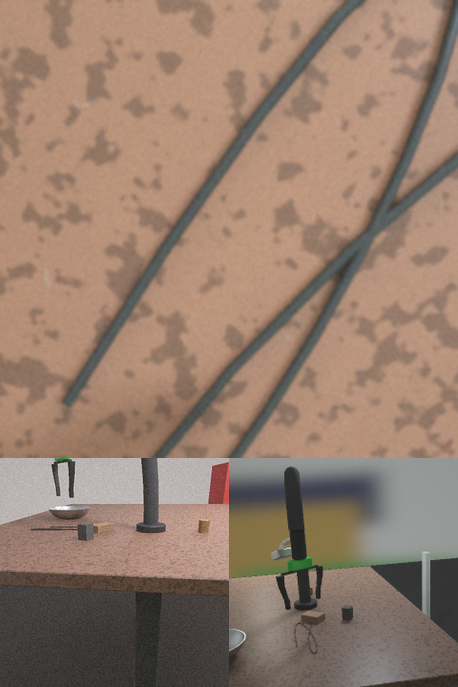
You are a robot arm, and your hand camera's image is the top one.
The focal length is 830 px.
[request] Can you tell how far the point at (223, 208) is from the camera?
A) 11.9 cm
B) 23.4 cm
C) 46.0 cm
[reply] B
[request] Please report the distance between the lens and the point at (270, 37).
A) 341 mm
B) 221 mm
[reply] B
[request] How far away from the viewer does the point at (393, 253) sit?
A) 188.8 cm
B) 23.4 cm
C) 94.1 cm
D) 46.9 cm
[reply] B
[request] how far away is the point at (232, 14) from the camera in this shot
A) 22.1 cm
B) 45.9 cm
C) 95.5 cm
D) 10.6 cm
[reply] A
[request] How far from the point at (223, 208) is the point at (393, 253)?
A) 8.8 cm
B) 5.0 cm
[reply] B
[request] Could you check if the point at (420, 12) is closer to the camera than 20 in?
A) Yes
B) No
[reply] A
